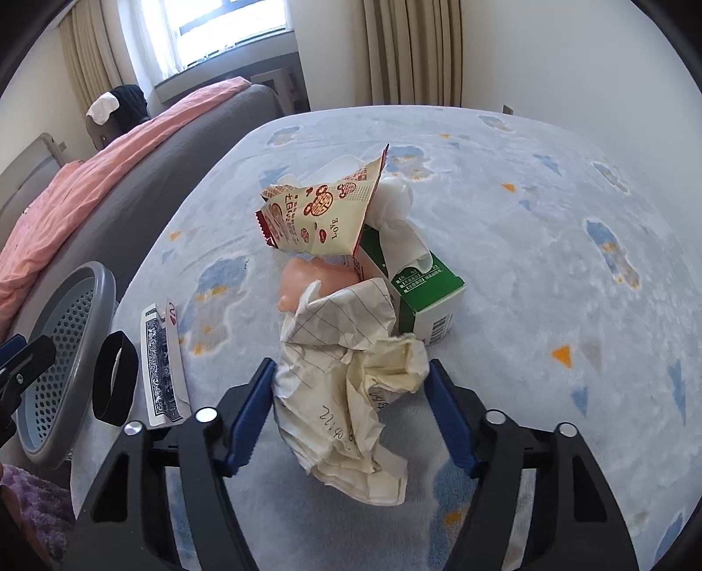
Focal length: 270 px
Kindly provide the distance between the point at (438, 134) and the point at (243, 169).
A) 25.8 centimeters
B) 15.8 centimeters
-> A
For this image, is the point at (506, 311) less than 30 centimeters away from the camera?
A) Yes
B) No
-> A
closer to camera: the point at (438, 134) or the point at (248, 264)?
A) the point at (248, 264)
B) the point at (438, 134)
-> A
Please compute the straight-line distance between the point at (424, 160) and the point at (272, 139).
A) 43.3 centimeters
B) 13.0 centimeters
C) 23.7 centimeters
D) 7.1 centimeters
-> C
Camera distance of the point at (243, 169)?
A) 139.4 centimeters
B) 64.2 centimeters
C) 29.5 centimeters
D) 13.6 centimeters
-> C
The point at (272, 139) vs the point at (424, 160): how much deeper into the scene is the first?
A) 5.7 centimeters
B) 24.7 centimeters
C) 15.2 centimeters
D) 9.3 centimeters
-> D
